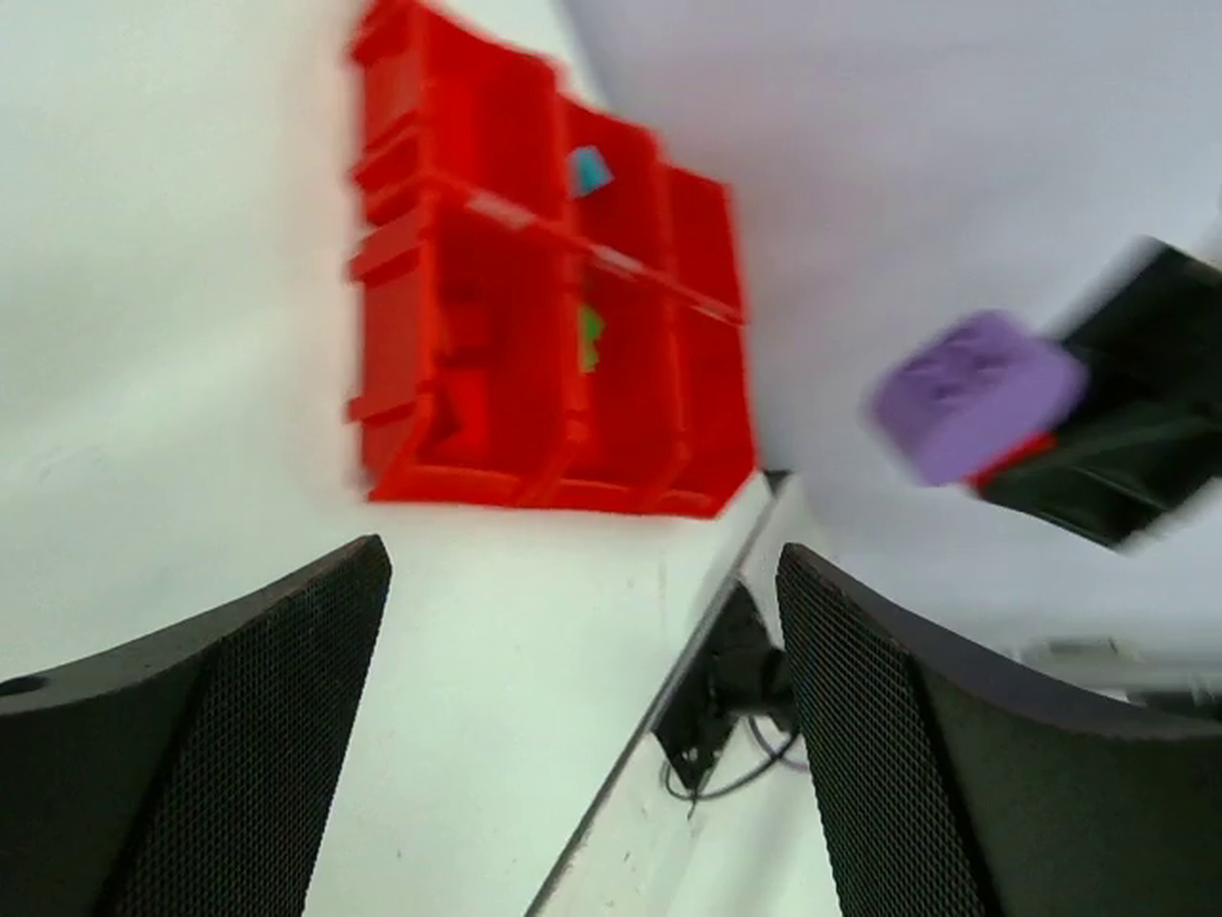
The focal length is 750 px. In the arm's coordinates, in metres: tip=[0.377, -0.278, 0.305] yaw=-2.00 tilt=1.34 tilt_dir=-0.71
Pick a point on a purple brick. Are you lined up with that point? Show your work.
Purple brick: pixel (986, 386)
Spot straight below the gripper: (97, 631)
Error right in the image ≈ 0.136 m
Error up in the image ≈ 0.070 m
Image right, in the arm's axes = (cos(yaw), sin(yaw)) = (cos(-2.00), sin(-2.00)) = (-0.416, -0.909)
Image up, in the arm's axes = (-sin(yaw), cos(yaw)) = (0.909, -0.416)
Move = error right · image right + error up · image up = 0.136 · (-0.416, -0.909) + 0.070 · (0.909, -0.416) = (0.007, -0.153) m
New position = tip + move = (0.377, -0.278) + (0.007, -0.153) = (0.384, -0.431) m
Distance to move = √(0.007² + (-0.153)²) = 0.153 m
Lined up (within 0.02 m)? 0.153 ≥ 0.02, so no
